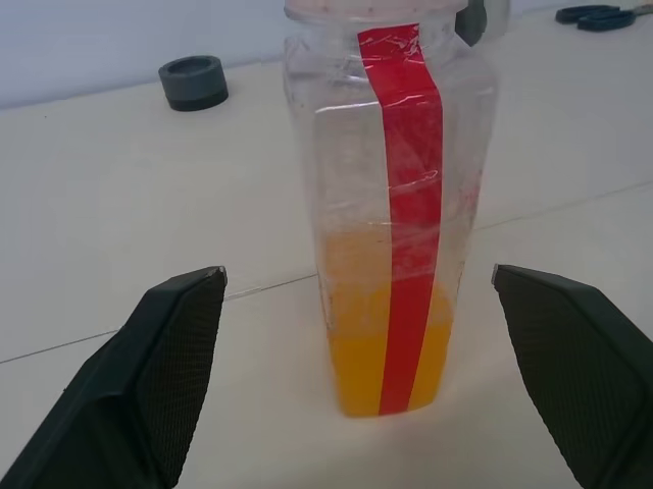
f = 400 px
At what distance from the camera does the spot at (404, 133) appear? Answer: It's 0.093 meters away.
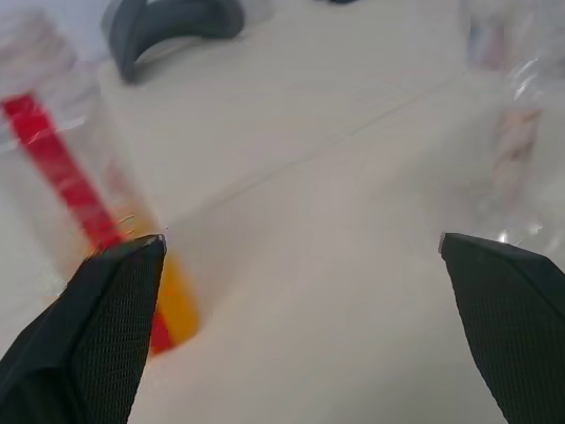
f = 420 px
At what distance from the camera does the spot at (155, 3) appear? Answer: It's 0.457 meters away.
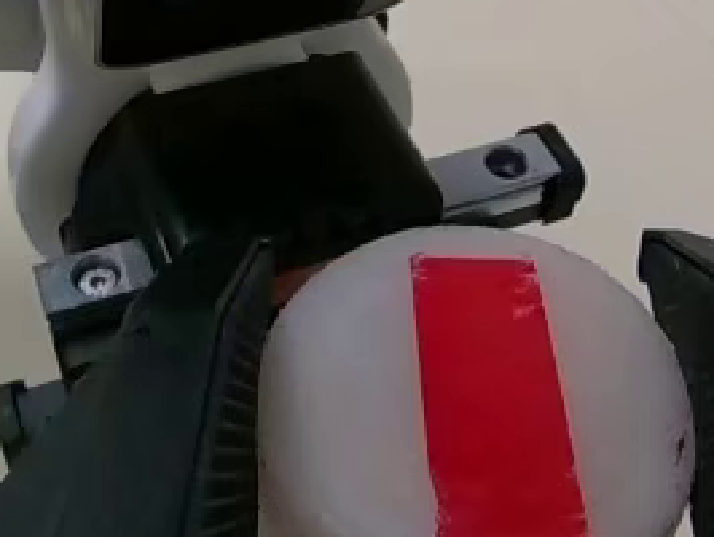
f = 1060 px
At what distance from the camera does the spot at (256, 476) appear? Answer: It's 0.086 meters away.
